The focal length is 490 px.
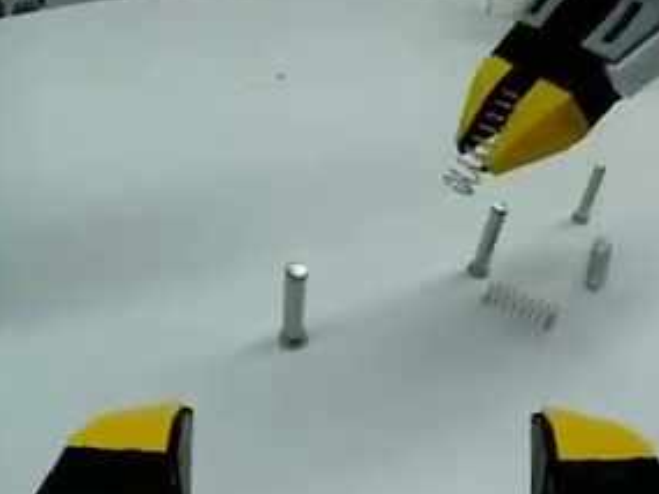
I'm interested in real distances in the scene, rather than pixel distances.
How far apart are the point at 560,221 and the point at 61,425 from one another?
1.337 ft

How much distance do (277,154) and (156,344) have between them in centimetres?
23.1

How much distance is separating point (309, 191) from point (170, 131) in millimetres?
173

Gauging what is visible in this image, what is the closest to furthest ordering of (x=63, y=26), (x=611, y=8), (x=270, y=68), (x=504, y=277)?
(x=611, y=8)
(x=504, y=277)
(x=270, y=68)
(x=63, y=26)

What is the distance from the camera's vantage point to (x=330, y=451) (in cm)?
23.6

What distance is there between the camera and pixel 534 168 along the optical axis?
0.470 meters

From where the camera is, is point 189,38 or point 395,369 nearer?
point 395,369

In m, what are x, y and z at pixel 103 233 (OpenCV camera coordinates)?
(-0.173, -0.007, 0.347)

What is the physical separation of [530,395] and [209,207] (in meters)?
0.269

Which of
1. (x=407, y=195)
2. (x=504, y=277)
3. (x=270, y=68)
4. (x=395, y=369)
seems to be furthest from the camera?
(x=270, y=68)

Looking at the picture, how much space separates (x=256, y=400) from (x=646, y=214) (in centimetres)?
40.6

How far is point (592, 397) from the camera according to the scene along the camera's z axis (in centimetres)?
26.1

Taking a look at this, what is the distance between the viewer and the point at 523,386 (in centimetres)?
27.0

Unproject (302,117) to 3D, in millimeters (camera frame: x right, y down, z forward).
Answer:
(-30, -138, 512)

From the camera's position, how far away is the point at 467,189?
0.213m

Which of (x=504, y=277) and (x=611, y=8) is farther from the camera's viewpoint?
(x=504, y=277)

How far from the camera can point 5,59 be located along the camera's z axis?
0.626 m

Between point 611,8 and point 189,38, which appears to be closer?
point 611,8

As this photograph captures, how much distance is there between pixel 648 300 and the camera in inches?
12.90

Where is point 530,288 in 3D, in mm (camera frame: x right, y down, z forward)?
(144, 33, 334)

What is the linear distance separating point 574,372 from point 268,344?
0.191 m

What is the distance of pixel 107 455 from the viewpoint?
8.0 cm

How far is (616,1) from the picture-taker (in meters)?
0.168
